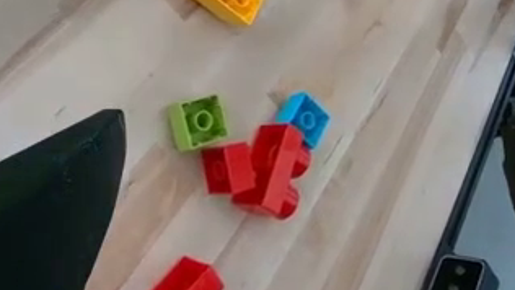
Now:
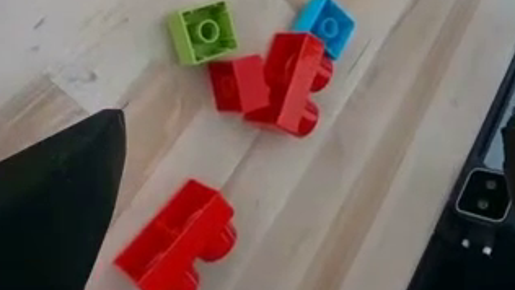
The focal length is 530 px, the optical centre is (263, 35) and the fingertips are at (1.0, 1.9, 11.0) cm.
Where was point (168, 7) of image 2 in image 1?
[169, 99]
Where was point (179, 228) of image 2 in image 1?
out of view
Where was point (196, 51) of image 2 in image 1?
[192, 138]
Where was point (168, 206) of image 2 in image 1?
[164, 280]
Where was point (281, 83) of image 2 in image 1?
[265, 169]
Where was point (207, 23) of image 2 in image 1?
[202, 114]
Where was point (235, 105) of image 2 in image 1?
[225, 187]
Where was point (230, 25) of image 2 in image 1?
[222, 115]
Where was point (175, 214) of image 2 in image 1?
[169, 287]
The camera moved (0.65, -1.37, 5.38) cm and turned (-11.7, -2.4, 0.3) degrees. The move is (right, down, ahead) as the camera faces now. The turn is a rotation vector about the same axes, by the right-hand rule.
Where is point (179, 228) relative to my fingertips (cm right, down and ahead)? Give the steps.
Same point in image 1: out of view, so can't triangulate
Depth ≈ 28.6 cm
Right of the camera = (x - centre x) * depth / focal length = (179 - 263) * 28.6 / 530 = -4.5 cm
Down from the camera = (y - centre y) * depth / focal length = (228 - 35) * 28.6 / 530 = 10.4 cm
From the fingertips = (right, down, depth) - fingertips = (-4.5, 10.4, 28.6) - (1.0, 1.9, 11.0) = (-5.5, 8.5, 17.6) cm
Would closing now pinch that exact spot? no
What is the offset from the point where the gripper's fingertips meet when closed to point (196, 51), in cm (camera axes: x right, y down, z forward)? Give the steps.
Same point in image 1: (192, 138)
Lens distortion: small
Corrected for the turn = (192, 138) rotated by (11.7, 2.4, -0.3) degrees = (216, 29)
Disparity in y = 29 - 51 = -22 px
Pixels from centre = 29 - 35 = -6 px
Depth = (focal length * move down - pixels from centre * move ahead) / disparity = (530 * (-1.37) - (-6) * 5.38) / (-22) = (-726.1 - (-32.28)) / (-22) = -693.82 / (-22) = 31.5 cm
Right of the camera = (x - centre x) * depth / focal length = (196 - 263) * 31.5 / 530 = -4.0 cm
Down from the camera = (y - centre y) * depth / focal length = (51 - 35) * 31.5 / 530 = 1.0 cm
From the fingertips = (right, down, depth) - fingertips = (-4.0, 1.0, 31.5) - (1.0, 1.9, 11.0) = (-5.0, -0.9, 20.5) cm
Would closing now pinch that exact spot? no
